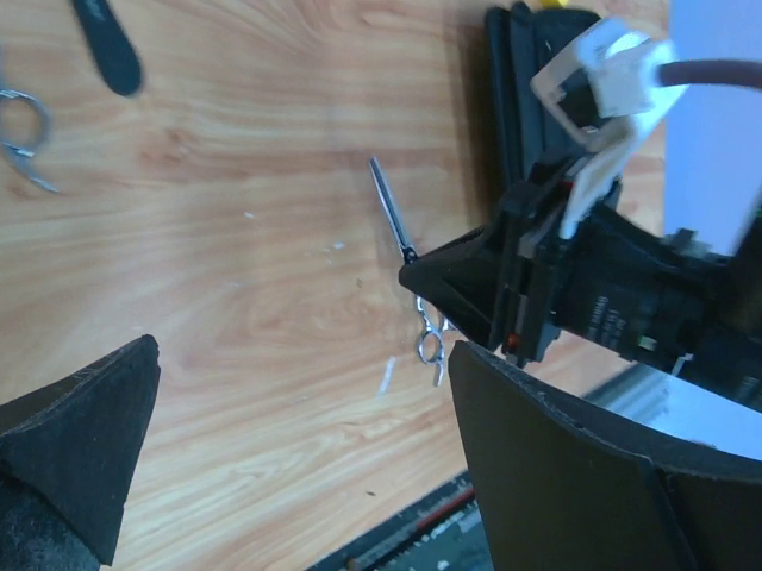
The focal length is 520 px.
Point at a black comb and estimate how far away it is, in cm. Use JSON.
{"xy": [111, 50], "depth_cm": 23.8}
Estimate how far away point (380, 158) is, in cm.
35.3
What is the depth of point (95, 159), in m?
0.24
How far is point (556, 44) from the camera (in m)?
0.46
